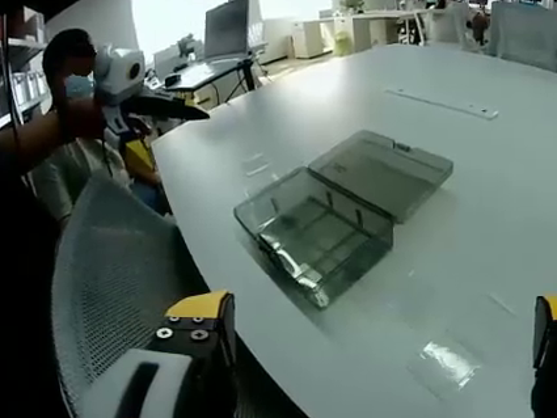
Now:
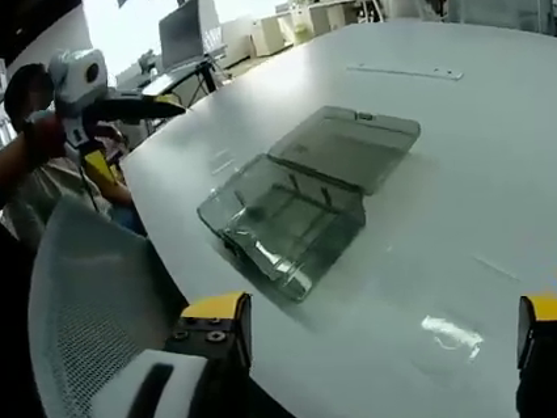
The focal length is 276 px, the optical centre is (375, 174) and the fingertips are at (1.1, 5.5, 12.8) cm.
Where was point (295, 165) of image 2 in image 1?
[333, 184]
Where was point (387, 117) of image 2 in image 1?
[423, 151]
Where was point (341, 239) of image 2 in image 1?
[368, 259]
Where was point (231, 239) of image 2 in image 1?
[266, 243]
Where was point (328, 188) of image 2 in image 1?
[361, 210]
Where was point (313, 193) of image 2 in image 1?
[347, 212]
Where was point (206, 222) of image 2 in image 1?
[242, 223]
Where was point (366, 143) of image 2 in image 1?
[401, 172]
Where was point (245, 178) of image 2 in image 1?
[283, 188]
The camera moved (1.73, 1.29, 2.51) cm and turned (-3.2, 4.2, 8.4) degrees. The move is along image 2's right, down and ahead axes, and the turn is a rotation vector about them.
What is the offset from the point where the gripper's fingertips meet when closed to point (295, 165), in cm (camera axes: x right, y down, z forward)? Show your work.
Match in image 1: (333, 184)
Lens distortion: too large to triangulate
Depth ≈ 30.8 cm
Right of the camera ≈ -9.2 cm
Down from the camera ≈ -1.0 cm
From the fingertips = (right, down, depth) - fingertips = (-9.2, -1.0, 30.8) - (1.1, 5.5, 12.8) = (-10.3, -6.5, 18.0) cm
Would the fingertips close on that exact spot? no
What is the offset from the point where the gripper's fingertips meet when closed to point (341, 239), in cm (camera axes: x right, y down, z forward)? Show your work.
Match in image 1: (368, 259)
Lens distortion: too large to triangulate
Depth ≈ 24.6 cm
Right of the camera = (x - centre x) * depth / focal length = (341 - 375) * 24.6 / 276 = -3.0 cm
Down from the camera = (y - centre y) * depth / focal length = (239 - 174) * 24.6 / 276 = 5.8 cm
From the fingertips = (right, down, depth) - fingertips = (-3.0, 5.8, 24.6) - (1.1, 5.5, 12.8) = (-4.1, 0.3, 11.8) cm
Would the fingertips close on that exact spot? no
